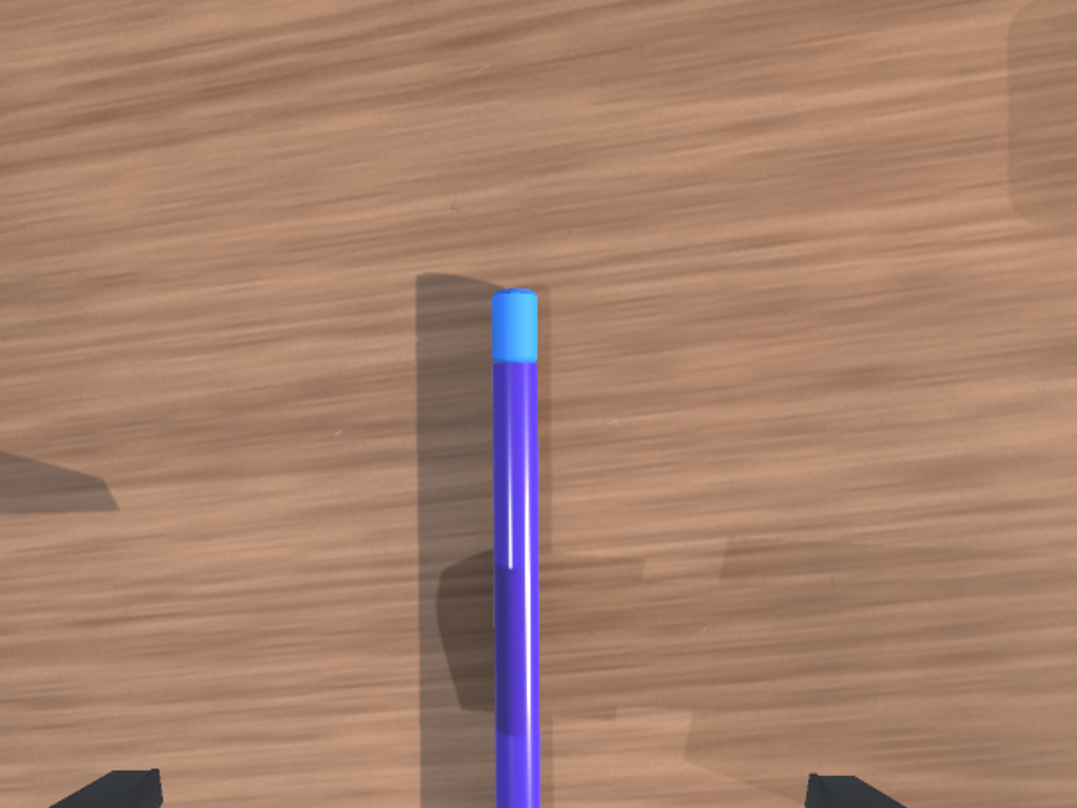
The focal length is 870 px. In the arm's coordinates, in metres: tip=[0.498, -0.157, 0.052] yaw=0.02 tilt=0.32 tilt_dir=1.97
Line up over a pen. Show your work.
Pen: at (516, 574)
Spot straight below the gripper: (523, 661)
Offset right in the picture ≈ -0.001 m
Offset up in the picture ≈ 0.017 m
Picture right, in the arm's axes = (cos(yaw), sin(yaw)) = (cos(0.02), sin(0.02)) = (1.000, 0.020)
Picture up, in the arm's axes = (-sin(yaw), cos(yaw)) = (-0.020, 1.000)
Move = offset right × picture right + offset up × picture up = -0.001 × (1.000, 0.020) + 0.017 × (-0.020, 1.000) = (-0.001, 0.017) m
Goal = tip + move = (0.498, -0.157) + (-0.001, 0.017) = (0.497, -0.140) m
Length of the move = √((-0.001)² + 0.017²) = 0.017 m
Lined up to begin with (within 0.02 m)? 0.017 < 0.02, so yes
